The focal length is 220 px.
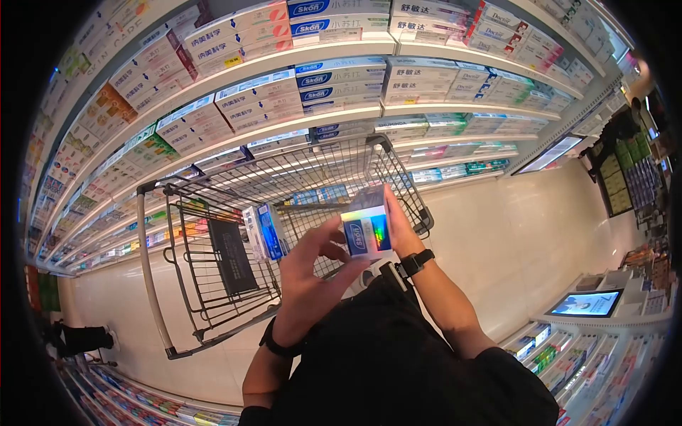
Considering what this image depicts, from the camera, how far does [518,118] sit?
762 mm

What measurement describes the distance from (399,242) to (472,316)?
204 millimetres

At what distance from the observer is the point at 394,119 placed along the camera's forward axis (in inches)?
30.86

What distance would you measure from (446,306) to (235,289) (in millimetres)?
595

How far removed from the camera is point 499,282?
52.40 inches

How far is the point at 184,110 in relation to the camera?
40.3cm

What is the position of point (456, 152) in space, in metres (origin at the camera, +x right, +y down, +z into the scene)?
(0.575, -0.375, 1.054)

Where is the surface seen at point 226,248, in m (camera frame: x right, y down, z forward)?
(-0.415, 0.092, 0.639)

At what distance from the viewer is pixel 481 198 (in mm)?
1509

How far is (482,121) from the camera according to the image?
78.1 cm

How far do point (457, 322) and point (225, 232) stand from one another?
726 mm

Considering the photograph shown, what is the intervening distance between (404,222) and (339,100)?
40.4cm

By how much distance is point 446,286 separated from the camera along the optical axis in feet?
1.191

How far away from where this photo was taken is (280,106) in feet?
1.709

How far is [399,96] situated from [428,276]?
0.527 meters

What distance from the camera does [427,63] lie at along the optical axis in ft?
1.545

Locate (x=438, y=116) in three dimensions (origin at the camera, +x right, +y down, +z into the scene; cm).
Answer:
(36.0, -43.3, 78.3)
